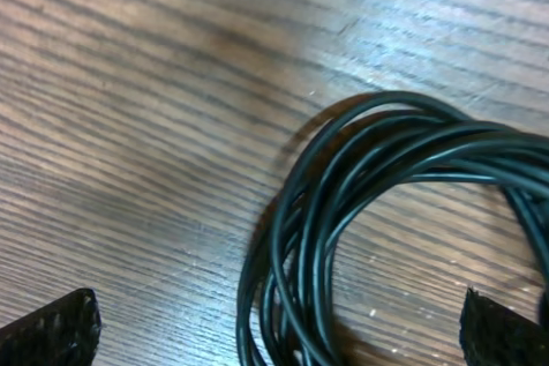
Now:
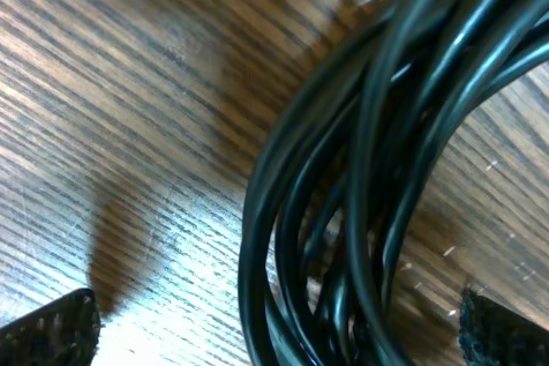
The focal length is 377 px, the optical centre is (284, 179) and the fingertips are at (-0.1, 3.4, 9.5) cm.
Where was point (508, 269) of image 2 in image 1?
[414, 314]
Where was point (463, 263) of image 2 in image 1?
[385, 318]
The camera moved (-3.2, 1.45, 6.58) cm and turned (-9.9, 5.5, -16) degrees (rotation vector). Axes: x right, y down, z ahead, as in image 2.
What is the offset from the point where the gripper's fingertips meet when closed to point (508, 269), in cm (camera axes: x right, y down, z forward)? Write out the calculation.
Match in image 1: (414, 314)
Lens distortion: small
Corrected for the turn = (414, 314) rotated by (9.9, -5.5, 16) degrees = (340, 266)
Disparity in x = 340 - 508 = -168 px
Pixels from centre = 340 - 284 = 56 px
Depth = (focal length · move right - pixels from centre · move ahead) / disparity = (377 · (-3.2) - 56 · 6.58) / (-168) = (-1206.4 - 368.48) / (-168) = -1574.88 / (-168) = 9.4 cm
Right of the camera = (x - centre x) · depth / focal length = (508 - 284) · 9.4 / 377 = 5.6 cm
Down from the camera = (y - centre y) · depth / focal length = (269 - 179) · 9.4 / 377 = 2.2 cm
Offset = (right, down, depth) - fingertips = (5.6, 2.2, 9.4) - (-0.1, 3.4, 9.5) = (5.7, -1.2, -0.1) cm
Would the fingertips close on that exact spot? no
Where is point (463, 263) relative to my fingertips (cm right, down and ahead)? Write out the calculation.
Match in image 1: (385, 318)
Lens distortion: small
Corrected for the turn = (385, 318) rotated by (9.9, -5.5, 16) degrees = (313, 263)
Disparity in x = 313 - 463 = -150 px
Pixels from centre = 313 - 284 = 29 px
Depth = (focal length · move right - pixels from centre · move ahead) / disparity = (377 · (-3.2) - 29 · 6.58) / (-150) = (-1206.4 - 190.82) / (-150) = -1397.22 / (-150) = 9.3 cm
Right of the camera = (x - centre x) · depth / focal length = (463 - 284) · 9.3 / 377 = 4.4 cm
Down from the camera = (y - centre y) · depth / focal length = (263 - 179) · 9.3 / 377 = 2.1 cm
Offset = (right, down, depth) - fingertips = (4.4, 2.1, 9.3) - (-0.1, 3.4, 9.5) = (4.5, -1.3, -0.2) cm
Would the fingertips close on that exact spot? maybe
